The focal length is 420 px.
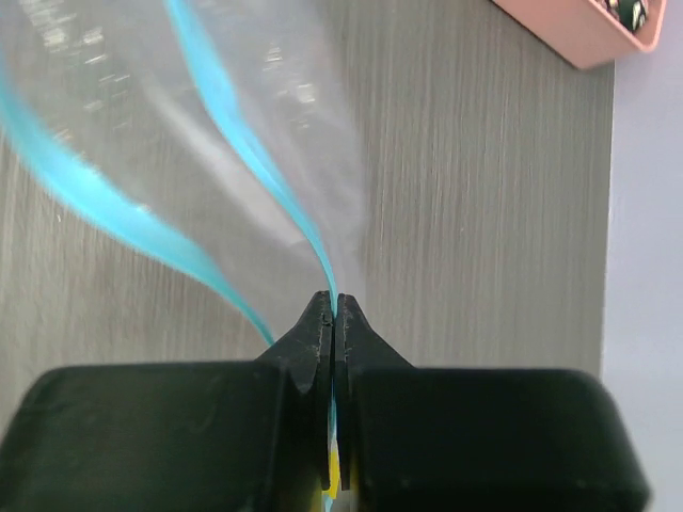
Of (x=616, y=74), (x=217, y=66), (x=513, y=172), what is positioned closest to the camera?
(x=217, y=66)

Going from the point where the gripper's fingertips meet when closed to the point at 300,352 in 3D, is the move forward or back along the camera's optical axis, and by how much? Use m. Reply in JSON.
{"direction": "back", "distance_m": 0.058}

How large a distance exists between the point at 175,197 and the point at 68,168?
0.076 m

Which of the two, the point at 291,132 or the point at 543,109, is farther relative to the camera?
the point at 543,109

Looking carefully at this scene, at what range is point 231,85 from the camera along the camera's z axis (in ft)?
1.164

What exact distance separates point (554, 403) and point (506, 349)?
0.504 metres

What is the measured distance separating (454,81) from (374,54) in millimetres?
103

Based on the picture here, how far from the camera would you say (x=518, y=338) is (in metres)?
0.504

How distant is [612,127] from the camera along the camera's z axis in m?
0.585

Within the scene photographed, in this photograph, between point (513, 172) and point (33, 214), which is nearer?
point (33, 214)

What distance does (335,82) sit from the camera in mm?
400

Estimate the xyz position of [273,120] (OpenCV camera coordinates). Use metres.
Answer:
(-0.062, -0.121, 0.371)

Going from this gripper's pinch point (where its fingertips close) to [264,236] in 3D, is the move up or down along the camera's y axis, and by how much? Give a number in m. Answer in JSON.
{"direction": "up", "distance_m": 0.035}

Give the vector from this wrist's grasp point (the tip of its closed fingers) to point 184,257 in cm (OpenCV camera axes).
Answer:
(-12.7, -1.6, 19.0)

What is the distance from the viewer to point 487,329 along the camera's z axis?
482mm

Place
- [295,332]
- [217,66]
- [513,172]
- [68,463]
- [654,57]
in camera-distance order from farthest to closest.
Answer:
[654,57], [513,172], [217,66], [295,332], [68,463]

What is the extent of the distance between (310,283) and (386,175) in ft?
0.445

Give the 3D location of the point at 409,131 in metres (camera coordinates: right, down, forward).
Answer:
(0.069, -0.130, 0.437)

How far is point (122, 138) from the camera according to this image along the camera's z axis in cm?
31.9

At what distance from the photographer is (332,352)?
95mm

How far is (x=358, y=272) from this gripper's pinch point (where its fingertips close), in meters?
0.260

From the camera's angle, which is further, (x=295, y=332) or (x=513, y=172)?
(x=513, y=172)

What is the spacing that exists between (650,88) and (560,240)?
23.5 centimetres

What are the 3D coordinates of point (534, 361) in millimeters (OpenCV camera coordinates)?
(237, 131, 516)

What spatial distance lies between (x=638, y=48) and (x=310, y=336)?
57.3cm

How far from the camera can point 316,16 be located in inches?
15.44

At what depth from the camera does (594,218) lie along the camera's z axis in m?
0.568
